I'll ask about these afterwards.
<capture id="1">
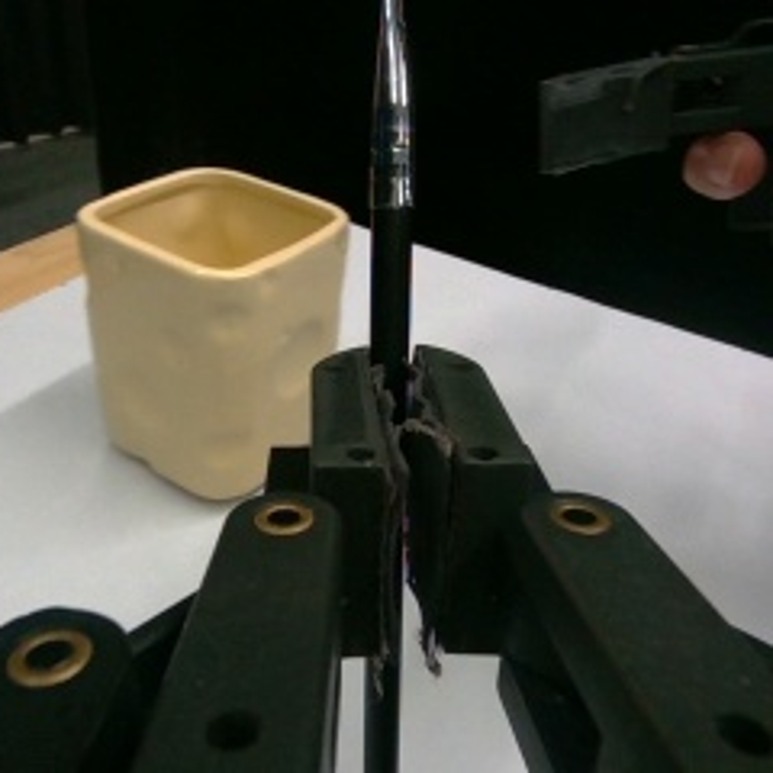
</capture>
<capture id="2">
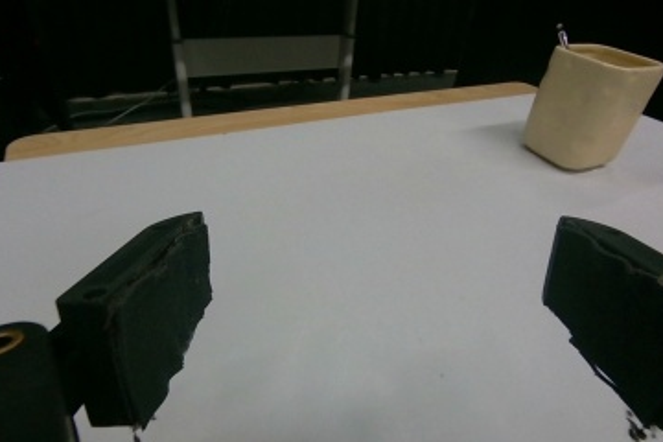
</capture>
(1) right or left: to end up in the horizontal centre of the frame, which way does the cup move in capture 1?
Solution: right
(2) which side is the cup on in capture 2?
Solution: right
